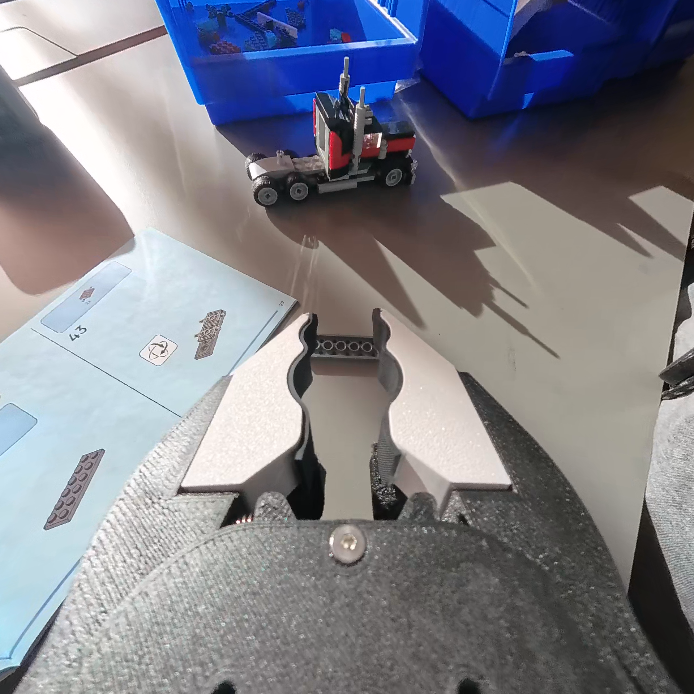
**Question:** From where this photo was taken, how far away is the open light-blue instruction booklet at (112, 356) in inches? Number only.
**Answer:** 6.6

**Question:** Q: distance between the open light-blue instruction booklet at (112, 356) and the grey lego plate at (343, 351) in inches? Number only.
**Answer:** 5.2

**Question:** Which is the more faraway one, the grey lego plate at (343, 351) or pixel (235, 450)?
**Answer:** grey lego plate at (343, 351)

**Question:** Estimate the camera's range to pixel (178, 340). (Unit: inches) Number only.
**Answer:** 6.9

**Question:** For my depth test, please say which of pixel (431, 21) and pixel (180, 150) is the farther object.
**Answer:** pixel (431, 21)

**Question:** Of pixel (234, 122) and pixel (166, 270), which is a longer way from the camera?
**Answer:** pixel (234, 122)

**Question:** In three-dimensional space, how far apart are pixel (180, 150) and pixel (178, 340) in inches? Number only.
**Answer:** 7.4

